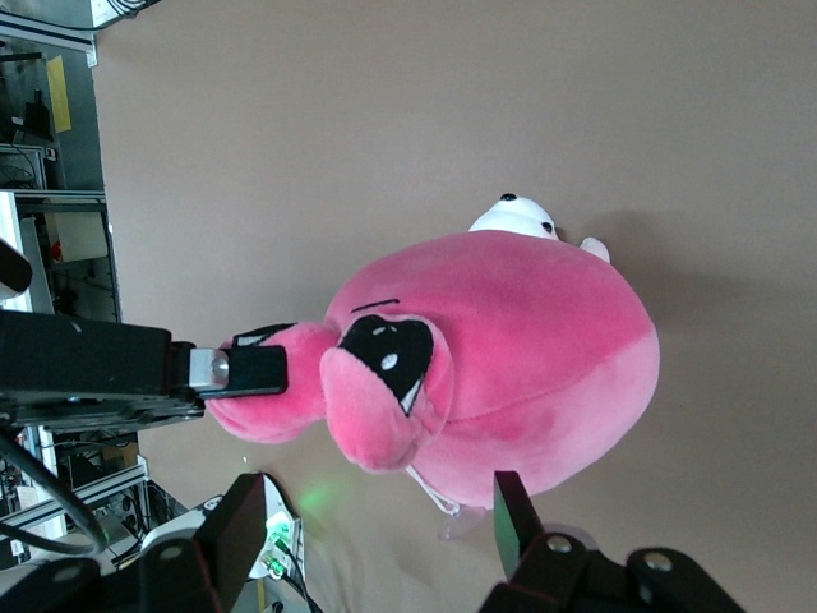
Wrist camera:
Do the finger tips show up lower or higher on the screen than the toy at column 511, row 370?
lower

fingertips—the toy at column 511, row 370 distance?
3.0 in

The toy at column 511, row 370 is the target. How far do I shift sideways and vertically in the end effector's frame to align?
2.1 in to the right, 1.1 in up

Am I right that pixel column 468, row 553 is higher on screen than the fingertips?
no

